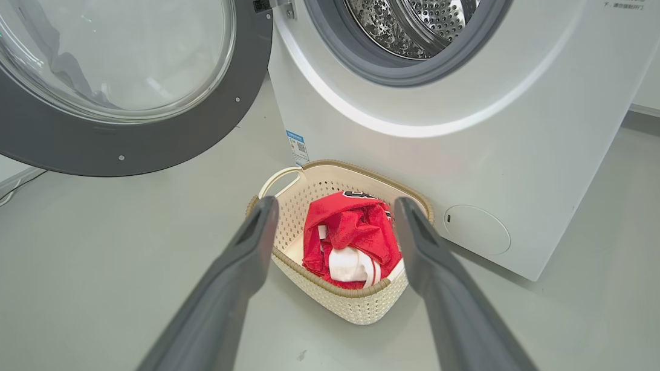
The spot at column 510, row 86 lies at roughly 354 mm from the camera.
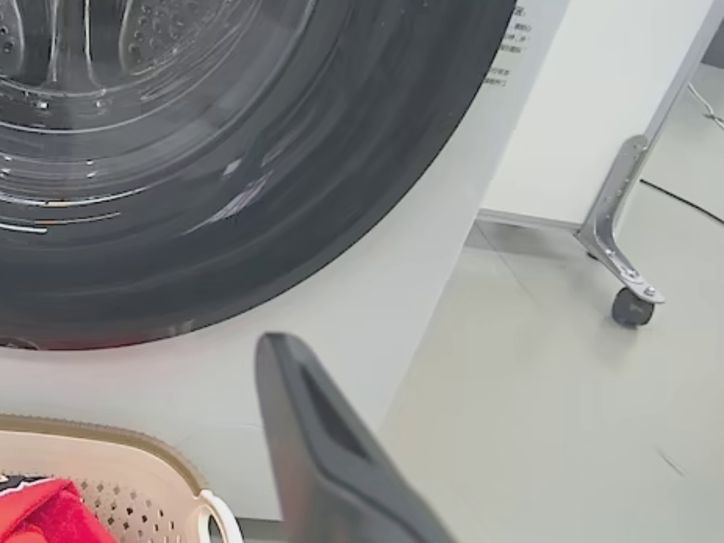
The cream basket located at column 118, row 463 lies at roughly 515 mm from the camera.
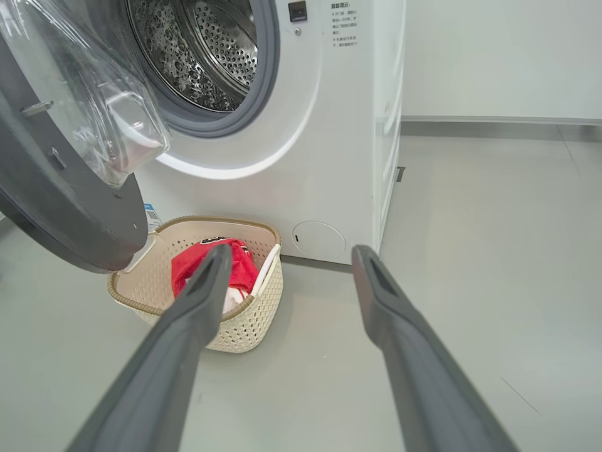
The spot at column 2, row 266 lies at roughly 837 mm from the camera.
